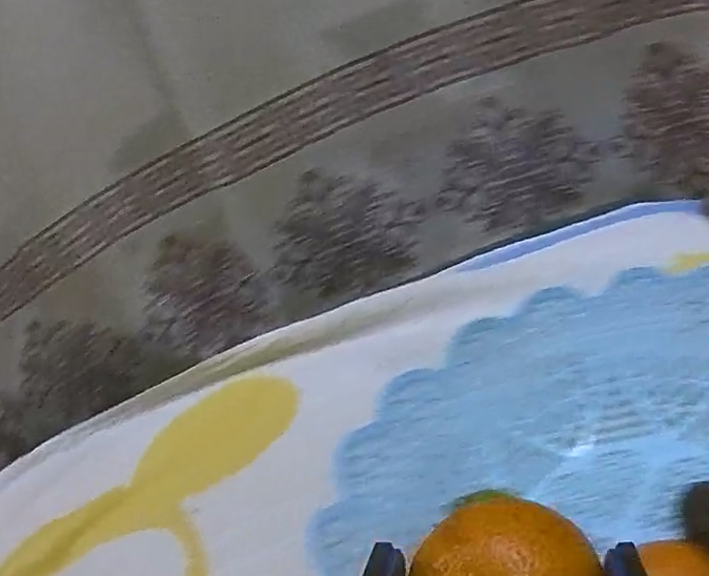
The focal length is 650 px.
[request] Find the distance between the surface at column 637, row 62 and the camera. Give it in centimeters. Round it.
[reply] 48 cm
[request] Which is at a greater distance from the camera, the surface at column 647, row 382 or the surface at column 438, row 229?
[reply] The surface at column 438, row 229
[request] Depth of the surface at column 8, row 94 from the viewer? Give it in centimeters. Round it.
[reply] 52 cm
[request] What is the true 3D distance from the surface at column 276, row 550 to the surface at column 119, row 474? Give it in centimeters. Round it.
[reply] 22 cm
[request] Depth check: which is nearer the camera, the surface at column 594, row 397 or the surface at column 119, row 474?
[reply] The surface at column 594, row 397
